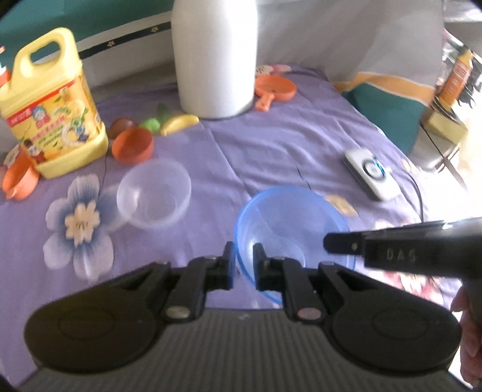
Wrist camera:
Q: Estimate the distance between the camera and the surface at (232, 155).
[1] 33.1 cm
[2] 22.3 cm
A: 1
Q: So how far away from us is the blue bowl at (286, 217) in this picture?
[1] 18.7 cm
[2] 8.6 cm
A: 1
Q: Is the distance from the camera to the surface at (211, 76) greater than the distance to the surface at (191, 218)?
[1] Yes
[2] No
A: 1
Q: Give an estimate of the distance between the white jug at (214, 57) and the blue bowl at (286, 217).
[1] 15.7 cm
[2] 44.9 cm
[3] 26.6 cm
A: 3
